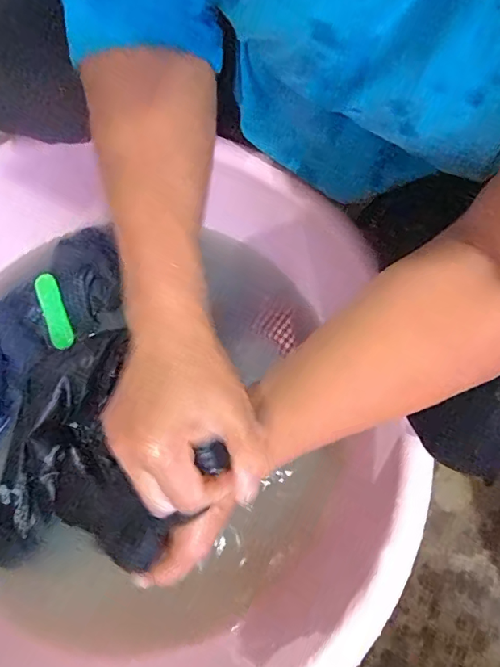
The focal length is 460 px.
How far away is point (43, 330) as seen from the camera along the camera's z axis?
1.769 feet

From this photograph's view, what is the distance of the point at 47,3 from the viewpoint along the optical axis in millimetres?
407

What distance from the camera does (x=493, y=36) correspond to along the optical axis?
173 mm

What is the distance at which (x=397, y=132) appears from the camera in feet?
0.85

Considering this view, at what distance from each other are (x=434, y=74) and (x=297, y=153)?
22.8 centimetres

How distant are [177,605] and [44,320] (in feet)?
1.11

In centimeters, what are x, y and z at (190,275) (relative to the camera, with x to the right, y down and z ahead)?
(-3.8, -3.7, 29.5)

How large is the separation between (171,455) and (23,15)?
1.312 ft

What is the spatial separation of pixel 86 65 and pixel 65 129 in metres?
0.18

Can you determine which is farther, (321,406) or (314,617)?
(314,617)

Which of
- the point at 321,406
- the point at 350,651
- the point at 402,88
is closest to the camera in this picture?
the point at 402,88

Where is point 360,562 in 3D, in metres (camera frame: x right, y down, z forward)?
(0.094, 0.195, 0.393)

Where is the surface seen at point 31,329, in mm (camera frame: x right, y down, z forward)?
(-253, -5, 537)

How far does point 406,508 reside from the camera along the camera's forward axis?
38.8 cm

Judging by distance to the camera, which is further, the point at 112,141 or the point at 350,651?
the point at 350,651

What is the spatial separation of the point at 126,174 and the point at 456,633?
0.62 metres

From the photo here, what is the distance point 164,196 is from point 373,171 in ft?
0.61

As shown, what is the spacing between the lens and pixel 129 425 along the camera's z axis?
0.27 metres

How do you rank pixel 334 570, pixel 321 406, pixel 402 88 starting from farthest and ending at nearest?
pixel 334 570 → pixel 321 406 → pixel 402 88

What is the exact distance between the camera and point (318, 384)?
0.971ft

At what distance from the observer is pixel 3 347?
1.733 ft

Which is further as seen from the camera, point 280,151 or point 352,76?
point 280,151

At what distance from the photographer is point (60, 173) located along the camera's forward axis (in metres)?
0.54
